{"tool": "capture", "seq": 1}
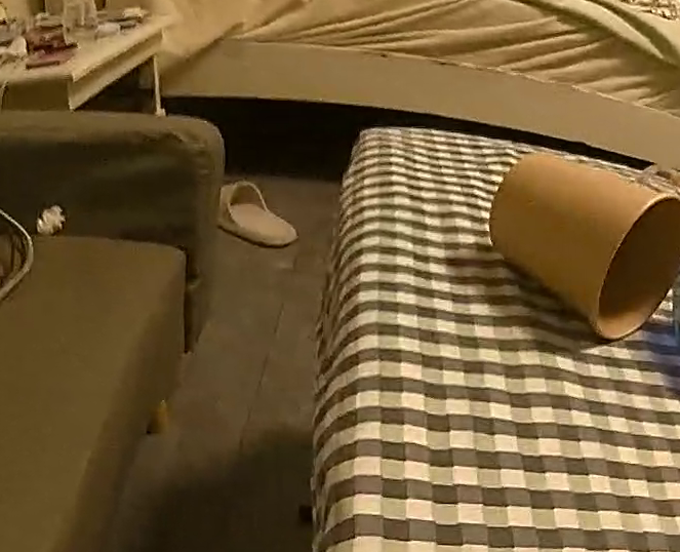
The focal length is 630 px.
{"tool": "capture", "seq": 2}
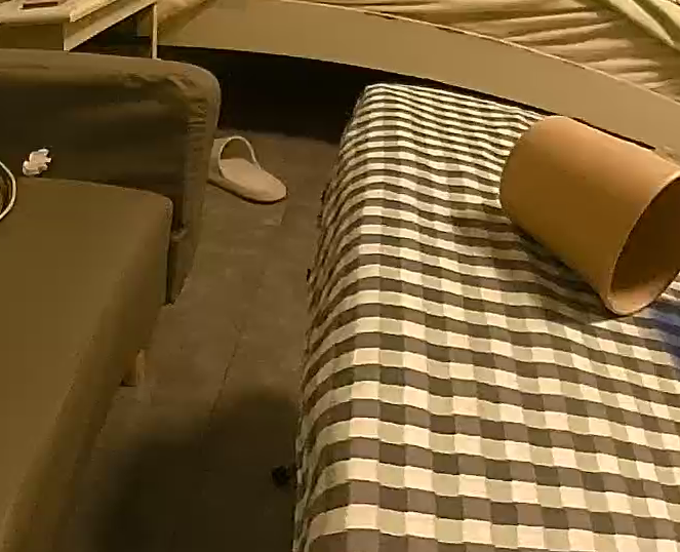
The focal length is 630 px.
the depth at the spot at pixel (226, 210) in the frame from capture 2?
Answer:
4.1 ft
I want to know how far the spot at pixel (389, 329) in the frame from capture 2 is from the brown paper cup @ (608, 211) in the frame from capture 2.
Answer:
0.4 ft
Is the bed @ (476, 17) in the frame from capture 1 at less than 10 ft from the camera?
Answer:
Yes
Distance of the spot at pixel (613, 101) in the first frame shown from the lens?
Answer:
4.4 ft
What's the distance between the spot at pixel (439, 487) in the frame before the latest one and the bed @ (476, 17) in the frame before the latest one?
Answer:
4.3 ft
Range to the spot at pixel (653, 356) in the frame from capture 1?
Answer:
1.0 ft
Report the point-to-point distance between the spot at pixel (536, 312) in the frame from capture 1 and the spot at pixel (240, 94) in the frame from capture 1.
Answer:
4.1 ft
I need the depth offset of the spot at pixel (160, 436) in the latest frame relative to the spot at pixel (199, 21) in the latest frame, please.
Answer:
-1.8 ft
